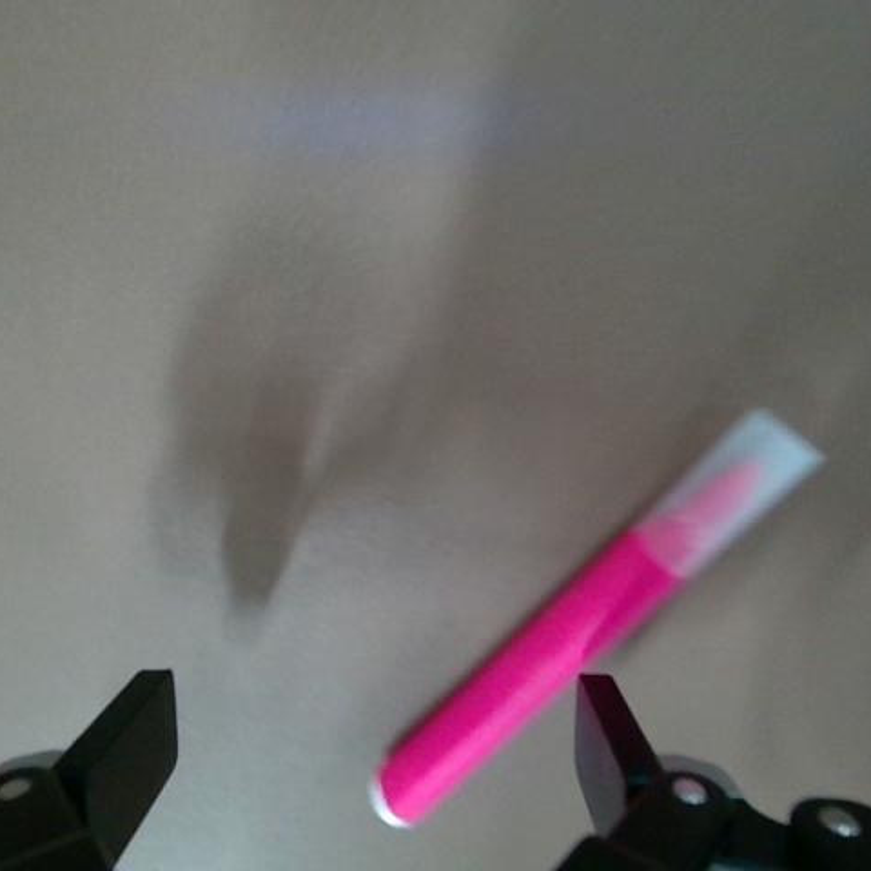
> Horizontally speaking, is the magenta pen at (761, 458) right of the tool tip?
Yep.
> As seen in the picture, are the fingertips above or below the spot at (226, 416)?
Below.
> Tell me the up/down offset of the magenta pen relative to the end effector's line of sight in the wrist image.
58 millimeters up.
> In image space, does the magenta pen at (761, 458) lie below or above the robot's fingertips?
Above.
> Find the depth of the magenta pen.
Approx. 143 millimeters.
